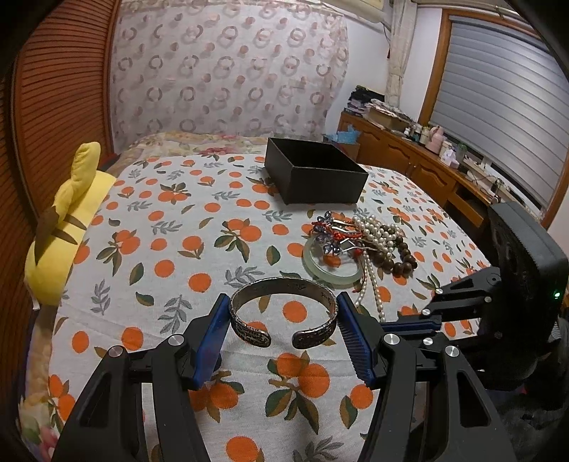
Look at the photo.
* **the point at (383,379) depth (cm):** 6.0
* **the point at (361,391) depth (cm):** 13.5
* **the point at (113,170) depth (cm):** 73.2
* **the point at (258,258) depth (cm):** 21.8
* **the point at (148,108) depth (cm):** 145.6
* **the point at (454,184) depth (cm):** 106.9
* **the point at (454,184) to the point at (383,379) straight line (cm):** 153.2
